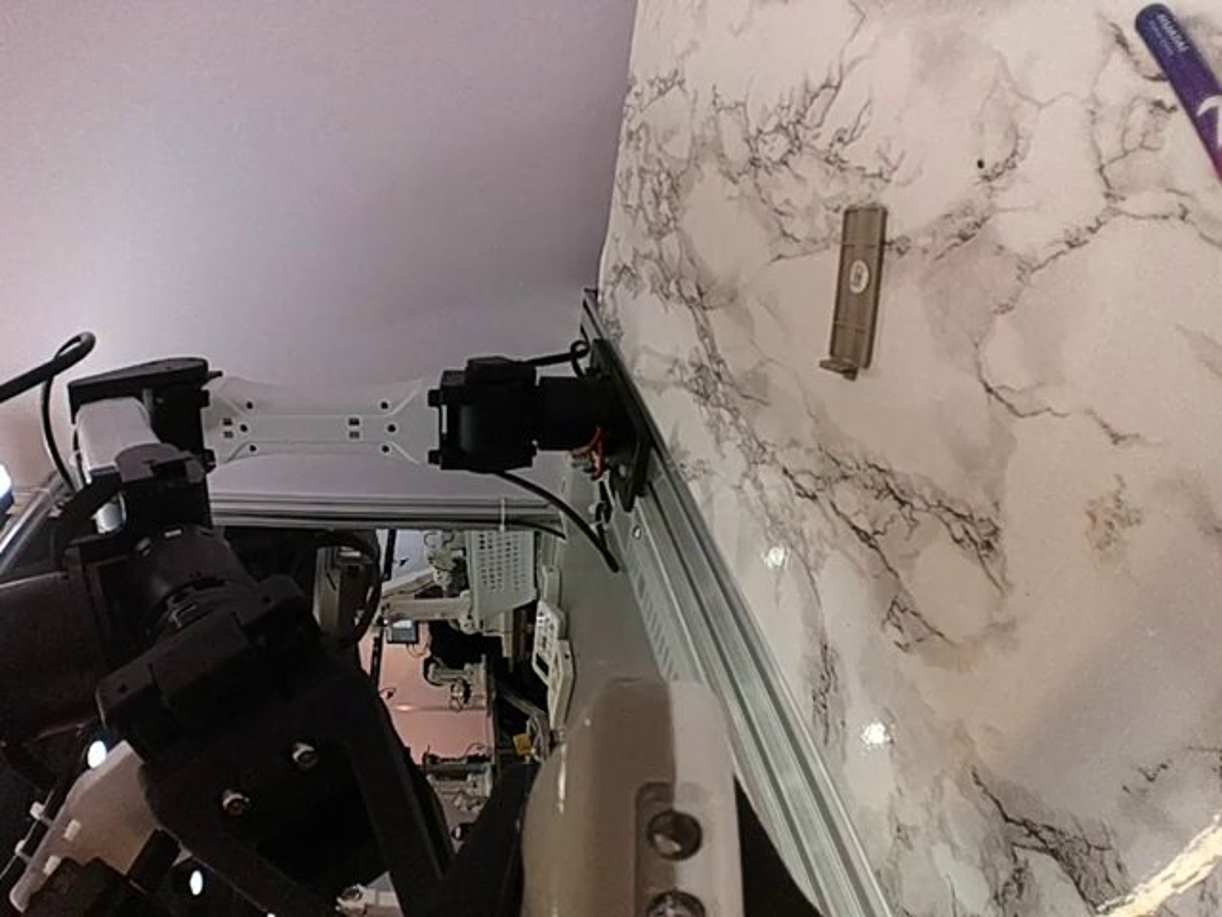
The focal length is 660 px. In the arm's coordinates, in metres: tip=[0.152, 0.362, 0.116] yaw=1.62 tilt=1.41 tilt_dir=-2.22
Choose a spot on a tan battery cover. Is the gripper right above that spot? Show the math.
Tan battery cover: at (860, 287)
Where the gripper would land: (1076, 696)
Error right in the image: about -0.067 m
Error up in the image: about 0.129 m
Image right, in the arm's axes = (cos(yaw), sin(yaw)) = (cos(1.62), sin(1.62)) = (-0.049, 0.999)
Image up, in the arm's axes = (-sin(yaw), cos(yaw)) = (-0.999, -0.049)
Move = error right * image right + error up * image up = -0.067 * (-0.049, 0.999) + 0.129 * (-0.999, -0.049) = (-0.126, -0.073) m
New position = tip + move = (0.152, 0.362) + (-0.126, -0.073) = (0.026, 0.289) m
Distance to move = sqrt((-0.126)^2 + (-0.073)^2) = 0.146 m
Lined up (within 0.02 m)? 0.146 >= 0.02, so no
